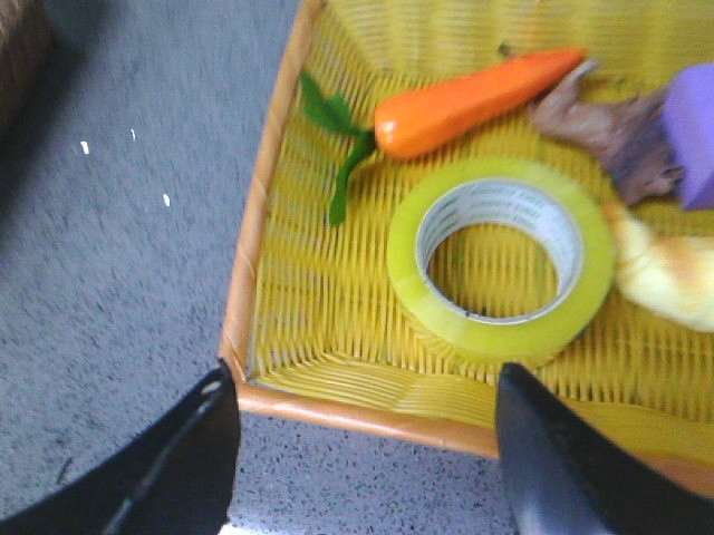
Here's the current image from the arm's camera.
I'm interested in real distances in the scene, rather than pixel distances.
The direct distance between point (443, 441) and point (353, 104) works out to 24.0 cm.
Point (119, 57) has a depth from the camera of 46.7 cm.
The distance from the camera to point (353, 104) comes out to 38.0 cm.
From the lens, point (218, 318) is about 35.1 cm away.
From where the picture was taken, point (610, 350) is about 29.5 cm away.
